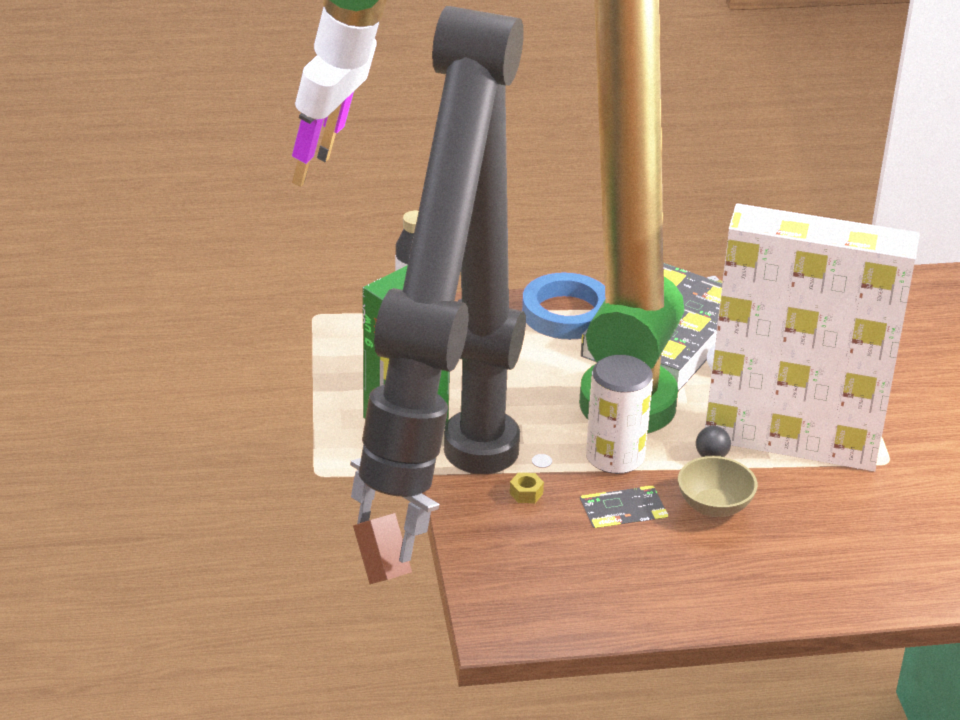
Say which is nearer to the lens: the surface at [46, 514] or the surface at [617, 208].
surface at [617, 208]
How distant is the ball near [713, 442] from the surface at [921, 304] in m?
0.44
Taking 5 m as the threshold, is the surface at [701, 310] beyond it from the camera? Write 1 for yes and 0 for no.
0
